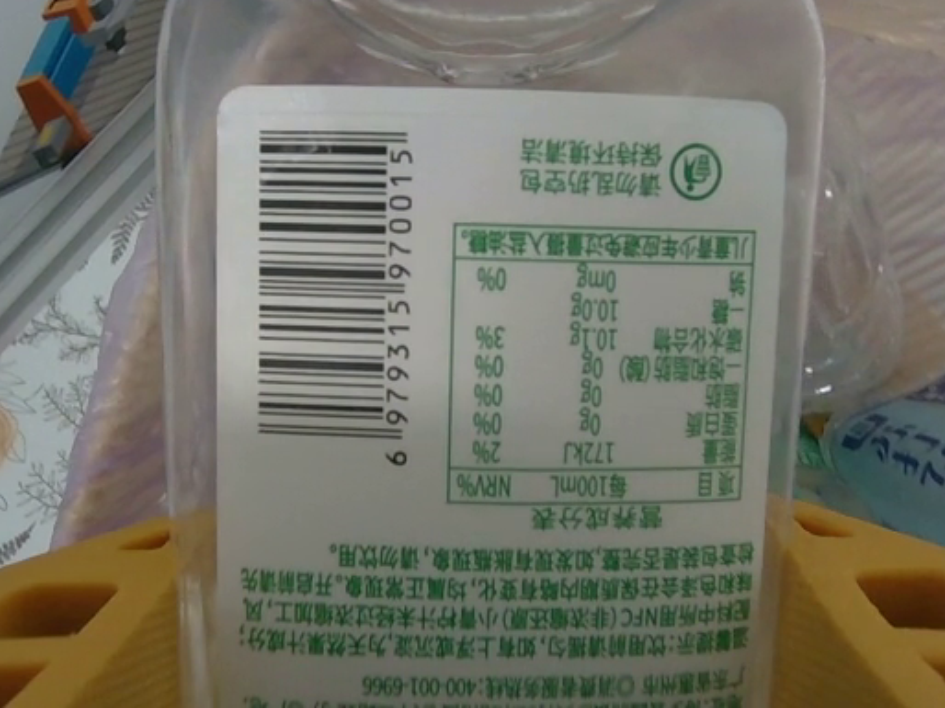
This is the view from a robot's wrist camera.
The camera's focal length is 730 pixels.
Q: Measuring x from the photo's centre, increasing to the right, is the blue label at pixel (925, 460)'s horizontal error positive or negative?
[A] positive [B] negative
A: A
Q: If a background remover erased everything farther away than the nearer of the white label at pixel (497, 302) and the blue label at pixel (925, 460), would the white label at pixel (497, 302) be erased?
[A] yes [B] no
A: B
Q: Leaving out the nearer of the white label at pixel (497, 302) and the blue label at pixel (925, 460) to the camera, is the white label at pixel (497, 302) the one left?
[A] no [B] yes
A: A
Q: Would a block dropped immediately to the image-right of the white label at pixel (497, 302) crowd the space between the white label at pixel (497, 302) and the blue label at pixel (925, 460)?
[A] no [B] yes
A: B
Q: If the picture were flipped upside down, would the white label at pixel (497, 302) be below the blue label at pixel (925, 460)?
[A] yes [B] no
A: A
